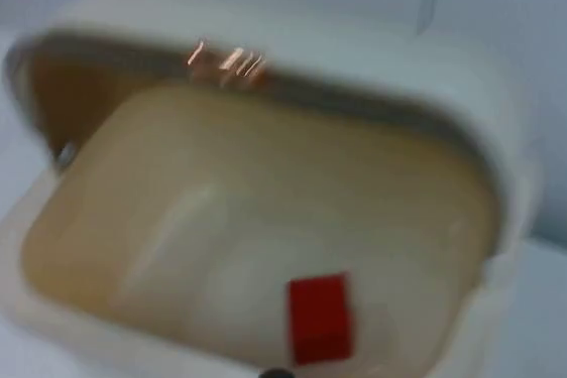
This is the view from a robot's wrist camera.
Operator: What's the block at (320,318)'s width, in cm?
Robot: 5.0cm
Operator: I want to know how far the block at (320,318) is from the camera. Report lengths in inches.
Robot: 19.5in
